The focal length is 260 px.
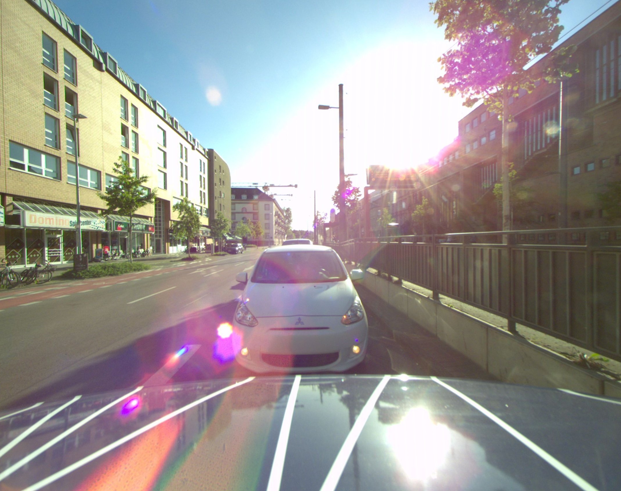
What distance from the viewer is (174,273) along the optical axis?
15388 millimetres

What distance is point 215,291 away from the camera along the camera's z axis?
9211 millimetres

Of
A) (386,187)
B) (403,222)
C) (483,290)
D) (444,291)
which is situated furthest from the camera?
(403,222)

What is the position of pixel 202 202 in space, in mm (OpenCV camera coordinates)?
(-19419, -7676, 46404)

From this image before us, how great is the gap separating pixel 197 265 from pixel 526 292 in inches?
849

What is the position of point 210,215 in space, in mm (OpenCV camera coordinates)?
(-19541, -5932, 50353)

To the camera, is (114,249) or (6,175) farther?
(114,249)

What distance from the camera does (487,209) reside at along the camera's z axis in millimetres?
44396

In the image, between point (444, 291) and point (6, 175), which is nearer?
point (444, 291)

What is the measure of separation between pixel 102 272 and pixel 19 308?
7.36 metres

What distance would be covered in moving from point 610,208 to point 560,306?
93.8ft

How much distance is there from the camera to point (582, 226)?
2643 centimetres

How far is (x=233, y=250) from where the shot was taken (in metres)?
39.3

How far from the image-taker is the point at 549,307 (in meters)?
2.19

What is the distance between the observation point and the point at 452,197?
46655 mm

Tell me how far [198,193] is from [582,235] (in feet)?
161

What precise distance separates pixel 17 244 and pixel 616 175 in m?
46.0

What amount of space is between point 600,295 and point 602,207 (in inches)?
1106

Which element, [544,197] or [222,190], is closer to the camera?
[544,197]

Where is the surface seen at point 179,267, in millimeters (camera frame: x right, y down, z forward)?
(-10091, 1676, 19776)

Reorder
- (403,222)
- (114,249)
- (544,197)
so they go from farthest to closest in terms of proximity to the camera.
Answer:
(403,222), (544,197), (114,249)

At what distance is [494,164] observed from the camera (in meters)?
43.0

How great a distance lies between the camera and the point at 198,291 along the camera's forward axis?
9.31 meters
